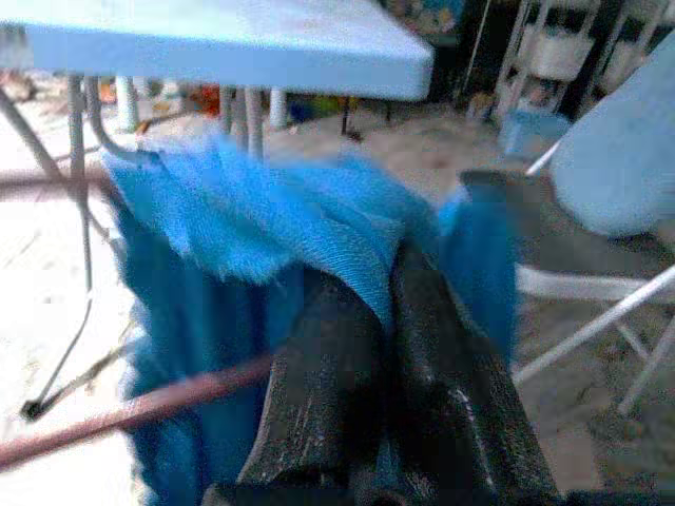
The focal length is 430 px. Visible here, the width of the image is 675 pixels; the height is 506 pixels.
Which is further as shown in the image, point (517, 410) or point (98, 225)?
point (98, 225)

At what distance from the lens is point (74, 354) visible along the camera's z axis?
923 millimetres

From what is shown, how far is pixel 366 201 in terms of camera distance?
88mm

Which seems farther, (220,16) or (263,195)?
(220,16)

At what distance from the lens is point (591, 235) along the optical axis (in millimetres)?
788

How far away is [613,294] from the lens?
0.703 metres

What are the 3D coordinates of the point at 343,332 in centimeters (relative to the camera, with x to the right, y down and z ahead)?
(0.1, 1.2, 6.1)

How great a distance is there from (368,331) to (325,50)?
40.2 centimetres

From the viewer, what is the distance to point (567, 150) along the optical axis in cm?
86.1

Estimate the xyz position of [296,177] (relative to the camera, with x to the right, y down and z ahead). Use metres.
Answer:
(-0.008, -0.015, 0.090)

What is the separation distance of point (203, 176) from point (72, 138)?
868 mm

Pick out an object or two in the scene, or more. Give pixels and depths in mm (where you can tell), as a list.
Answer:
- blue cloth [315,226]: 76 mm
- red bar [127,410]

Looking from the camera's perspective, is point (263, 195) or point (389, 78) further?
point (389, 78)

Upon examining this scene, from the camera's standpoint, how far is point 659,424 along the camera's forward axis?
0.919 metres

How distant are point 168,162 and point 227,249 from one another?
1.00 inches

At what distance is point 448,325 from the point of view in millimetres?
63

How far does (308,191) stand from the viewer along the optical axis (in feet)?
0.286

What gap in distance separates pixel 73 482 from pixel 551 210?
3.258 feet
